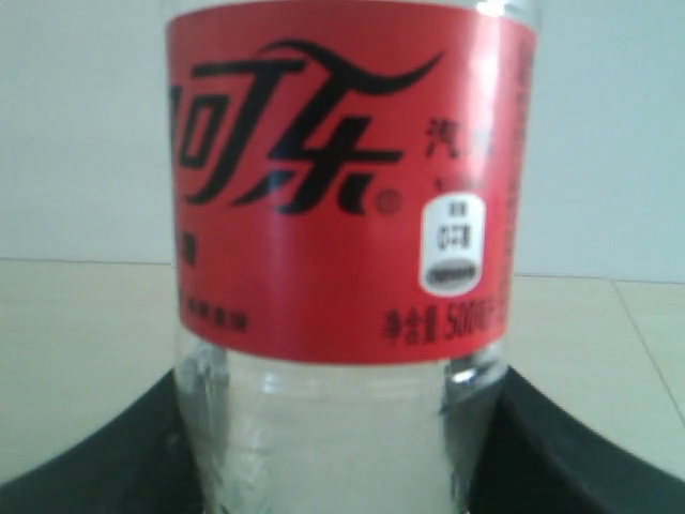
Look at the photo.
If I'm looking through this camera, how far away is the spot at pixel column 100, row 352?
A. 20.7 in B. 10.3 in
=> A
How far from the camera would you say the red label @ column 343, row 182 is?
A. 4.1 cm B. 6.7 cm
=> B
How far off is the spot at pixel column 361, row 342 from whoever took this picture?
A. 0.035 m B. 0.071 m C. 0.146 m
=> B
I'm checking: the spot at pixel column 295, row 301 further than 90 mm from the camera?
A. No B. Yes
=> A
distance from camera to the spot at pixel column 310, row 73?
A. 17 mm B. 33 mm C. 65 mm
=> C
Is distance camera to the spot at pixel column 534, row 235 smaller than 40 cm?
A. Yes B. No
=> B
